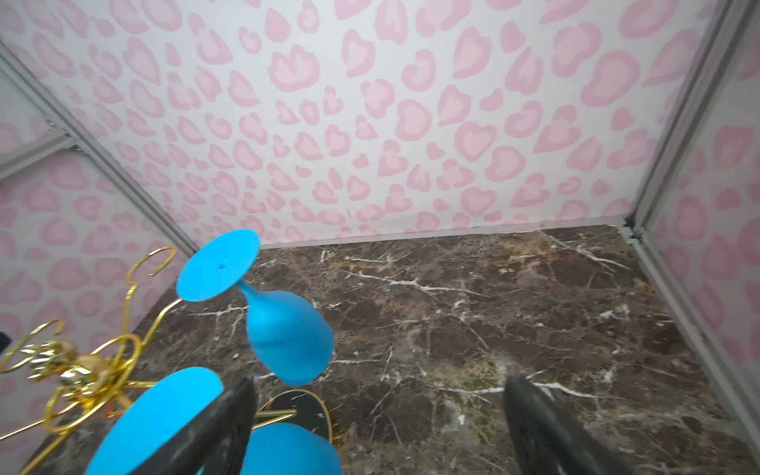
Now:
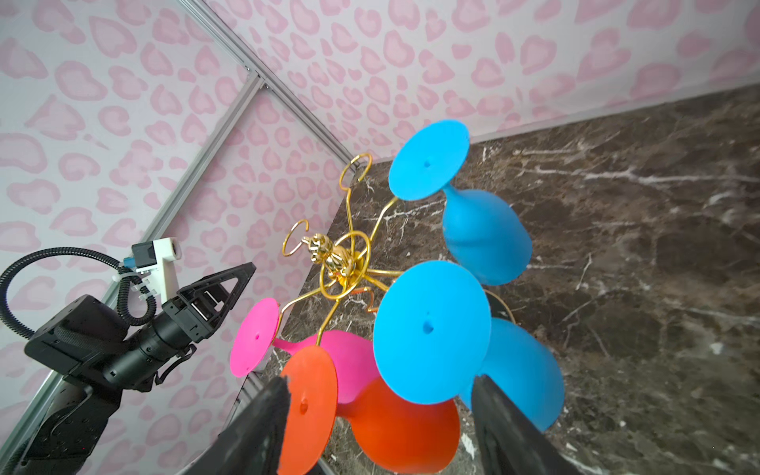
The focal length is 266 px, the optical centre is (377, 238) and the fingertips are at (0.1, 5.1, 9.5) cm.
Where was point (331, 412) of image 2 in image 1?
out of view
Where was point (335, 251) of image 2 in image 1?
[80, 362]
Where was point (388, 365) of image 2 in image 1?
out of view
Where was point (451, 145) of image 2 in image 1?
[246, 252]
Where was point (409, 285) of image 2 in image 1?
[151, 403]
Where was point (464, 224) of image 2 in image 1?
[265, 325]
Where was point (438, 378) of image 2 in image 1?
out of view
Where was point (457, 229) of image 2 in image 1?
[258, 330]
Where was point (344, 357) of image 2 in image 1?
out of view
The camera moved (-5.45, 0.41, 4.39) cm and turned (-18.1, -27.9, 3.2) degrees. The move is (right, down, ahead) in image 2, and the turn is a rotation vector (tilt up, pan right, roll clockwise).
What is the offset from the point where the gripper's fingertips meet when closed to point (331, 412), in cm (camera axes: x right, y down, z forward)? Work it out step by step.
Same point in image 1: out of view, so can't triangulate
Depth ≈ 18.1 cm
Right of the camera ≈ -3.1 cm
Down from the camera ≈ 11.0 cm
From the fingertips = (right, down, depth) - fingertips = (-3.1, 11.0, 18.1) - (0.1, 5.1, 9.5) = (-3.2, 5.9, 8.6) cm
Between the fingers? no
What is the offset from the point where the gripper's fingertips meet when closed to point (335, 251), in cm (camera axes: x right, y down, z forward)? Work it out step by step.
Same point in image 1: (80, 362)
Lens distortion: small
Corrected for the turn = (80, 362) rotated by (18.1, 27.9, -3.2) degrees = (292, 257)
Shift in x = 292 - 335 = -43 px
Pixels from centre = 292 - 377 = -85 px
Depth = (focal length * move right - pixels from centre * move ahead) / shift = (266 * (-5.45) - (-85) * 4.39) / (-43) = (-1449.7 - (-373.15)) / (-43) = -1076.55 / (-43) = 25.0 cm
Right of the camera = (x - centre x) * depth / focal length = (335 - 377) * 25.0 / 266 = -3.9 cm
Down from the camera = (y - centre y) * depth / focal length = (251 - 238) * 25.0 / 266 = 1.2 cm
From the fingertips = (right, down, depth) - fingertips = (-3.9, 1.2, 25.0) - (0.1, 5.1, 9.5) = (-4.0, -3.9, 15.5) cm
Between the fingers? no
